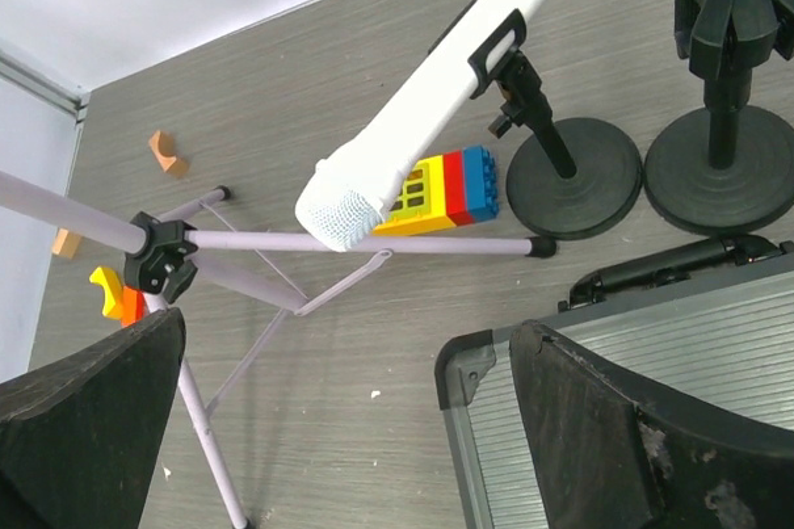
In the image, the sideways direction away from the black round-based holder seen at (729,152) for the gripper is left.
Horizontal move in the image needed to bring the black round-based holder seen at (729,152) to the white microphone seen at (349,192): left.
